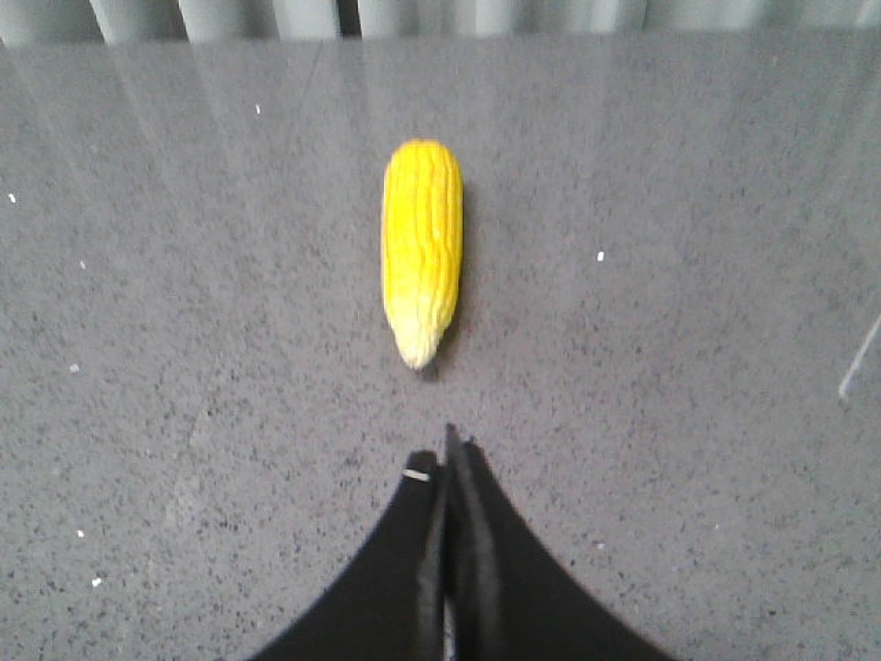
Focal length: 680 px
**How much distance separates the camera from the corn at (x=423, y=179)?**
41.9cm

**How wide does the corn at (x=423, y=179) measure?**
4.5cm

